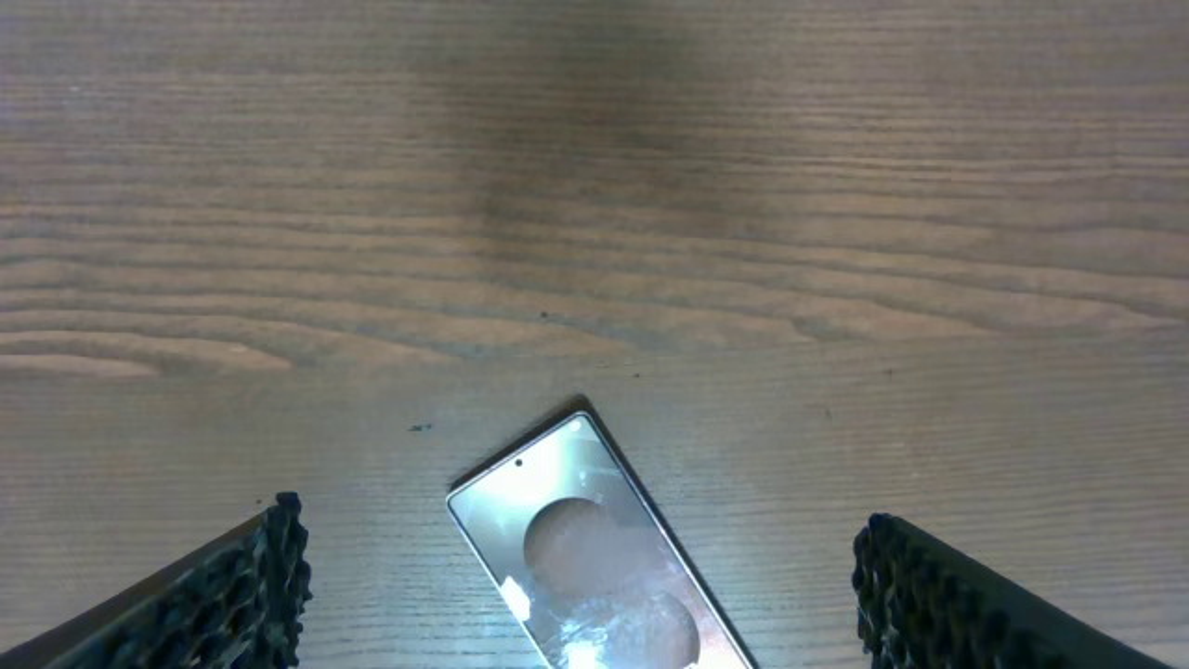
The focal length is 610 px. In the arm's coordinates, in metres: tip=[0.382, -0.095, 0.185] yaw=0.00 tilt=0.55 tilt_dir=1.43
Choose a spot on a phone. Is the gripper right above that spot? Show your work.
Phone: pixel (604, 593)
Going straight down, the gripper lands at: (562, 445)
Offset right in the image ≈ 0.021 m
Offset up in the image ≈ -0.068 m
Image right, in the arm's axes = (cos(yaw), sin(yaw)) = (cos(0.00), sin(0.00)) = (1.000, 0.000)
Image up, in the arm's axes = (-sin(yaw), cos(yaw)) = (0.000, 1.000)
Move = offset right * image right + offset up * image up = 0.021 * (1.000, 0.000) + (-0.068) * (0.000, 1.000) = (0.021, -0.068) m
Goal = tip + move = (0.382, -0.095) + (0.021, -0.068) = (0.403, -0.163) m
Length of the move = sqrt(0.021^2 + (-0.068)^2) = 0.071 m
Lined up (within 0.02 m)? 0.071 >= 0.02, so no
